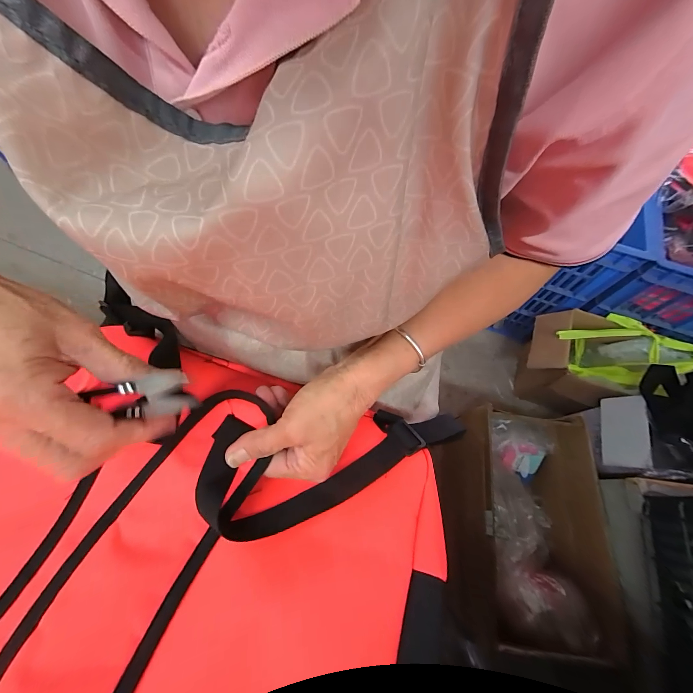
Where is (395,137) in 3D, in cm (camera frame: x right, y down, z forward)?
(1.8, -7.8, 11.3)

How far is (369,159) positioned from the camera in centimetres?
11.6

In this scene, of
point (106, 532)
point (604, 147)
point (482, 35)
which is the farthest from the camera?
point (106, 532)

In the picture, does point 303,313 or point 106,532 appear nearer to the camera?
point 303,313

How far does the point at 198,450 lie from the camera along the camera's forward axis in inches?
9.40

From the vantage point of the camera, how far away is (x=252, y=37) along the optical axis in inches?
4.16

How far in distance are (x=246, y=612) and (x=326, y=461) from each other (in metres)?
0.102

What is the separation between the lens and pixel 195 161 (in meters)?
0.137

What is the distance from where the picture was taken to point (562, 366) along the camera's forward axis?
0.842 metres

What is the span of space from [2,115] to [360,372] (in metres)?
0.209

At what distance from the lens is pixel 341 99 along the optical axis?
0.097 meters

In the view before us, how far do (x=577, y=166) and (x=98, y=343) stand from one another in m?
0.264

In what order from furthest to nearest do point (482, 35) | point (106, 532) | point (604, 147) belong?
point (106, 532) → point (604, 147) → point (482, 35)

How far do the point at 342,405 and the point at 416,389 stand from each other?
14.5cm

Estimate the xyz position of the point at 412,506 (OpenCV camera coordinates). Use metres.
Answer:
(0.052, 0.127, 0.241)

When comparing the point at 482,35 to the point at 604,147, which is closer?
the point at 482,35

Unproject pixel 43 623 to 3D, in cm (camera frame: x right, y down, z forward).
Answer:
(-18.0, 16.5, 18.0)

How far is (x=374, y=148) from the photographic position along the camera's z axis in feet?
0.373

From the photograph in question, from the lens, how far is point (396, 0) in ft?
0.293

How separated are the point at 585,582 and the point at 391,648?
0.700 metres

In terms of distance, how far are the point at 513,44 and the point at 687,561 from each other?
2.360ft

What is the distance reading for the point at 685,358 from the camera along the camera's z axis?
0.854 metres

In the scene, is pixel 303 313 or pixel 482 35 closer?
pixel 482 35
